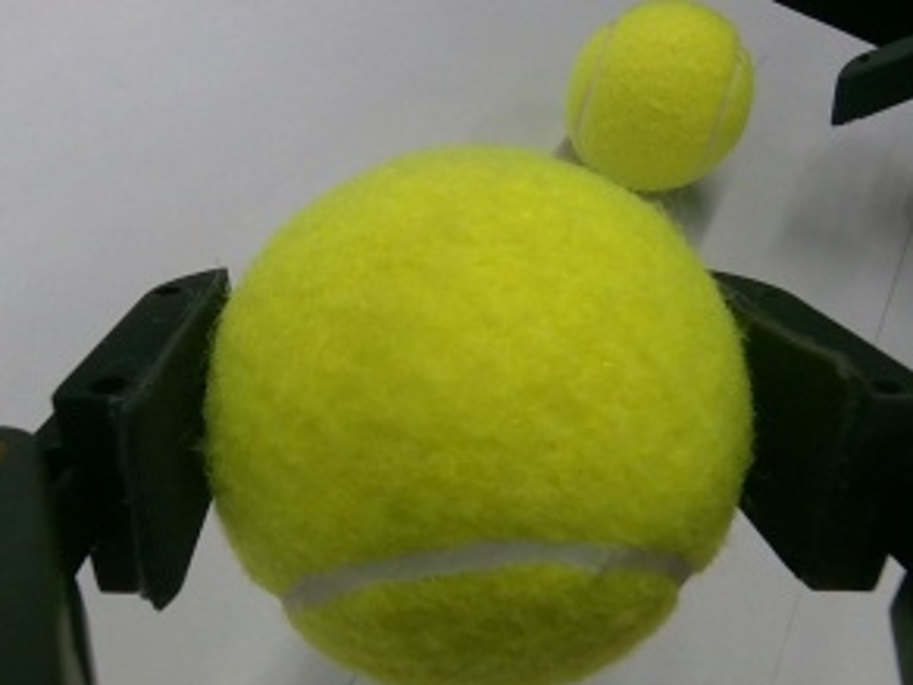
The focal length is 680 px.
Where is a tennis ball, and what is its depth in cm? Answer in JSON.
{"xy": [476, 411], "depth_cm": 5.1}
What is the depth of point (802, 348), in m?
0.080
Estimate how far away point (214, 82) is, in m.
0.272
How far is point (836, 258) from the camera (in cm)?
27.7
